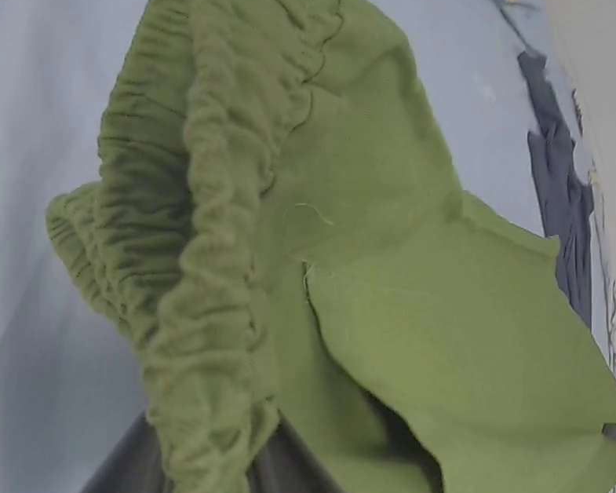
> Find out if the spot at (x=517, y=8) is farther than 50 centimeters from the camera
Yep
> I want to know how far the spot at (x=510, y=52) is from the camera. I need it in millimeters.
Around 645 millimeters
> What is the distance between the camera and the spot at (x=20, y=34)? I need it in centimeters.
Around 10.9 centimeters
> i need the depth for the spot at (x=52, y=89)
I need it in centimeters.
Around 11.9 centimeters
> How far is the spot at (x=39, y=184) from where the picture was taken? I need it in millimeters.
Around 113 millimeters
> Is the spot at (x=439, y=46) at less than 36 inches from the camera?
Yep
